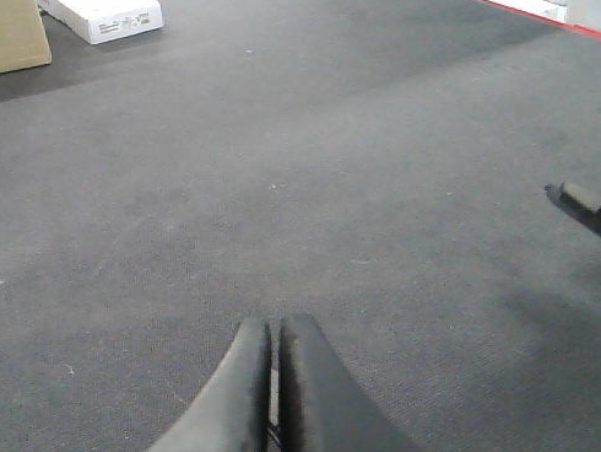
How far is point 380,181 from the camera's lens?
2.102 ft

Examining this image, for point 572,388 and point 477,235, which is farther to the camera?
point 477,235

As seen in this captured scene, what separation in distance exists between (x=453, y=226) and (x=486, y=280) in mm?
76

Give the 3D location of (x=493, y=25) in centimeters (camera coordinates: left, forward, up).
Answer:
(-32.0, 101.7, 33.4)

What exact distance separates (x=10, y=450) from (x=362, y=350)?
0.247 m

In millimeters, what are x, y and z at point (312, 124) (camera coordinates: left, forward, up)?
(-15, 755, 127)

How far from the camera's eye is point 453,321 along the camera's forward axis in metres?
0.474

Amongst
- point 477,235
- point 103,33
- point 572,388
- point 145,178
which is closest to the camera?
point 572,388

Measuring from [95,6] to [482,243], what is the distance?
845 mm

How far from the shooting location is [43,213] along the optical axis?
616mm

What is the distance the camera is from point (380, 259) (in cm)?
53.5

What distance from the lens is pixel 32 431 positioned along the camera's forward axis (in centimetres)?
40.4

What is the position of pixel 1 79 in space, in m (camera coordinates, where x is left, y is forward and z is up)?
(0.467, 0.927, 0.229)

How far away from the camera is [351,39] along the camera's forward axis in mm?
1003

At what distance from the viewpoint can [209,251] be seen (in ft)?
1.818

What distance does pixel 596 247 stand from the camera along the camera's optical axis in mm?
537

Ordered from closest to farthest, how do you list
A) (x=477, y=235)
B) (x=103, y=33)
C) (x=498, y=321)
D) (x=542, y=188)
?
(x=498, y=321)
(x=477, y=235)
(x=542, y=188)
(x=103, y=33)

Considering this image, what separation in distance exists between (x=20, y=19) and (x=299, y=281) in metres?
0.694

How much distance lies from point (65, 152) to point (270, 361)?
69.2 cm

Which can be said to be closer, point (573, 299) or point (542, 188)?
point (573, 299)

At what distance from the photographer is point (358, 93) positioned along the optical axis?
823 mm

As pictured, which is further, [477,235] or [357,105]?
[357,105]

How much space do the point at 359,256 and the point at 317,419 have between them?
463 mm
